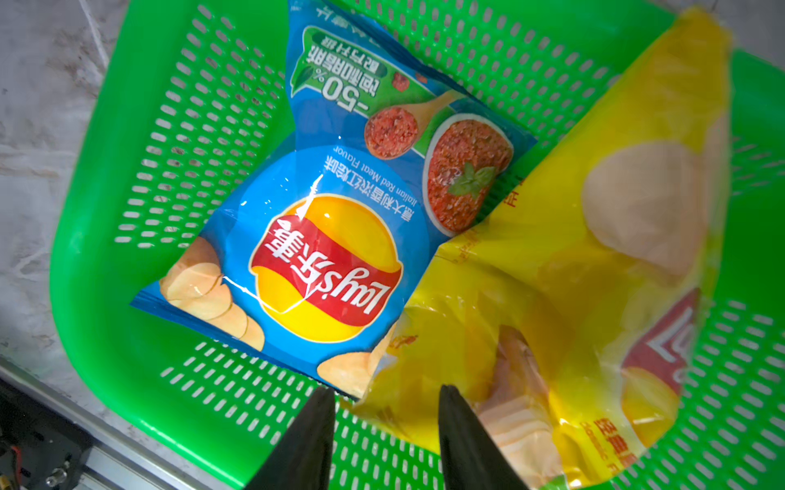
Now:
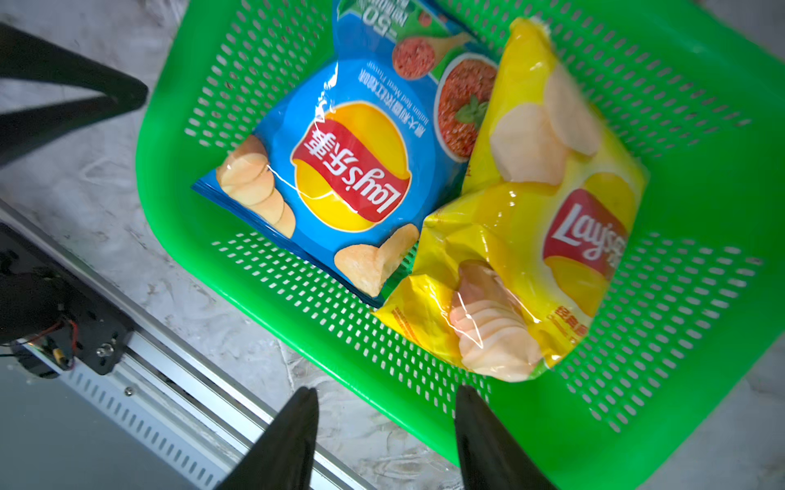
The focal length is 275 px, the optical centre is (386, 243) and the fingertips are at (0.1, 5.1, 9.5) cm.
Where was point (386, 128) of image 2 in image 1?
[365, 219]
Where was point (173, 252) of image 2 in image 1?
[106, 398]
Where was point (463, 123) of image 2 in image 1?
[458, 196]
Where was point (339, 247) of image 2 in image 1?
[322, 359]
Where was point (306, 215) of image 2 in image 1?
[275, 329]
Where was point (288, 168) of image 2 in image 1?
[248, 278]
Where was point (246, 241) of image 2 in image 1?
[208, 353]
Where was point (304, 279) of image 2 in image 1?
[283, 392]
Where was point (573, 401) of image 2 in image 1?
out of view
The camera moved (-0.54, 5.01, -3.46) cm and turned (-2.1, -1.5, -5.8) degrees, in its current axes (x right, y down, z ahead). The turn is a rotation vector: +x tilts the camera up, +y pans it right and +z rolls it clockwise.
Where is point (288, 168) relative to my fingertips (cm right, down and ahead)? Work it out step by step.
Match in image 1: (248, 278)
Lens distortion: small, but non-square pixels can throw off triangulation
Estimated depth ≈ 18.0 cm
Right of the camera ≈ -6.4 cm
Down from the camera ≈ -4.6 cm
From the fingertips = (right, down, depth) − fingertips = (-6.4, -4.6, 18.0) − (0.1, 5.1, 9.5) = (-6.5, -9.7, 8.5) cm
Would closing now pinch that exact spot? no
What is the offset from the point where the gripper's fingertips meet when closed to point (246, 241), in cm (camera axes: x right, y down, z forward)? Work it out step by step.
Match in image 1: (208, 353)
Lens distortion: small
With the camera's turn undone = (208, 353) rotated by (2.1, 1.5, 5.8) degrees = (211, 322)
Parallax in y = 322 − 241 = 81 px
Pixels from centre = 322 − 243 = 79 px
Depth = (focal length × move down − pixels from centre × move ahead) / parallax = (275 × 5.01 − 79 × (-3.46)) / 81 = (1377.75 − (-273.34)) / 81 = 1651.09 / 81 = 20.4 cm
Right of the camera = (x − centre x) × depth / focal length = (246 − 386) × 20.4 / 275 = -10.4 cm
Down from the camera = (y − centre y) × depth / focal length = (241 − 243) × 20.4 / 275 = -0.1 cm
From the fingertips = (right, down, depth) − fingertips = (-10.4, -0.1, 20.4) − (0.1, 5.1, 9.5) = (-10.5, -5.2, 10.9) cm
Would closing now pinch that exact spot? no
